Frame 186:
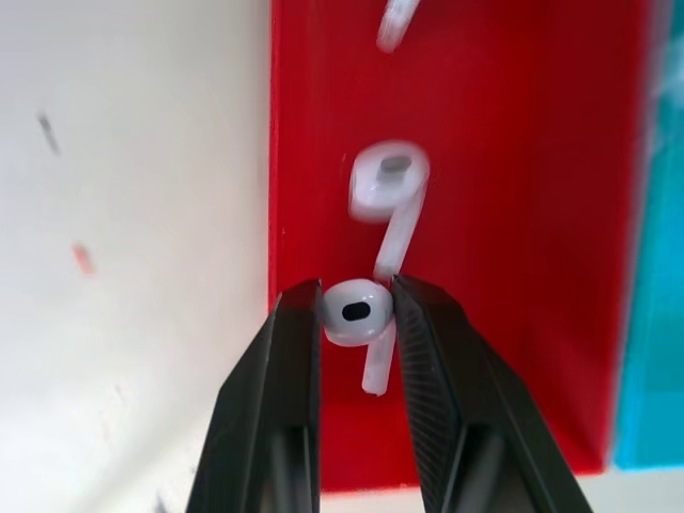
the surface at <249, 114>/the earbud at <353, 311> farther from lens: the surface at <249, 114>
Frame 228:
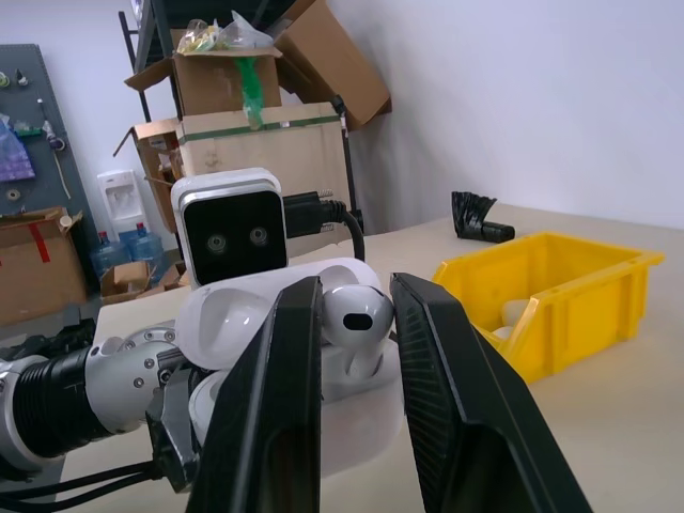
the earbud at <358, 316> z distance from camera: 10 cm
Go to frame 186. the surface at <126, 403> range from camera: 13 cm
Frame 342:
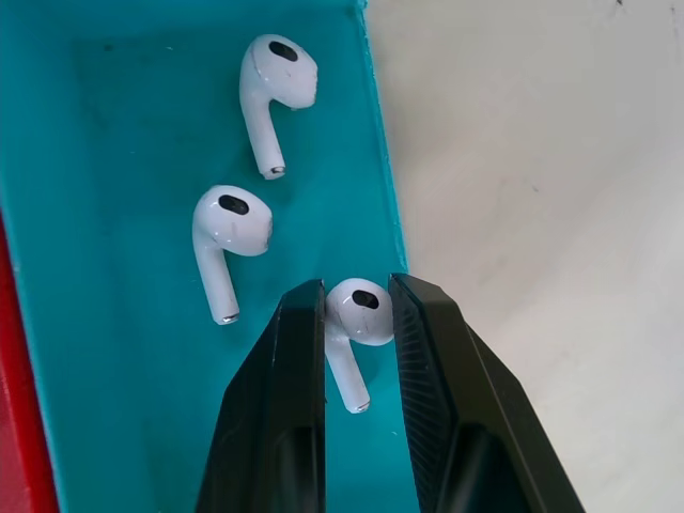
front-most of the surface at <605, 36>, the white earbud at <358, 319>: the white earbud at <358, 319>
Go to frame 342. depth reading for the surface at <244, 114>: 12 cm
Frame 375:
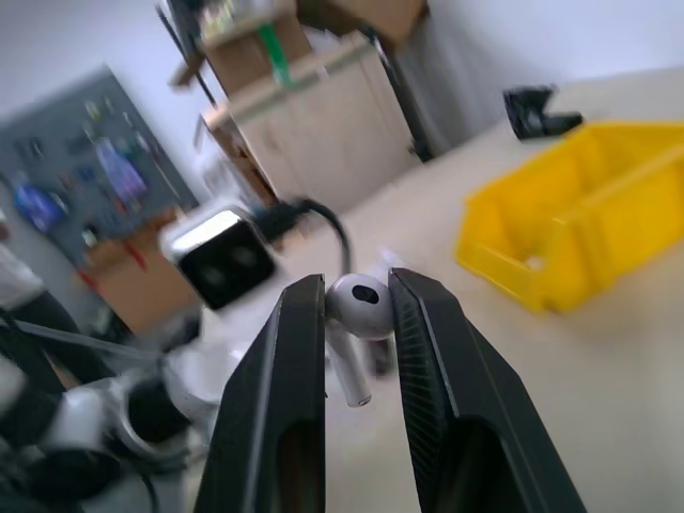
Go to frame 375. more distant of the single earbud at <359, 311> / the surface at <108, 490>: the surface at <108, 490>
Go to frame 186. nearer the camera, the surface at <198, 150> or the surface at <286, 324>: the surface at <286, 324>
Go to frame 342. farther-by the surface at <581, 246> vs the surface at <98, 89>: 2 cm
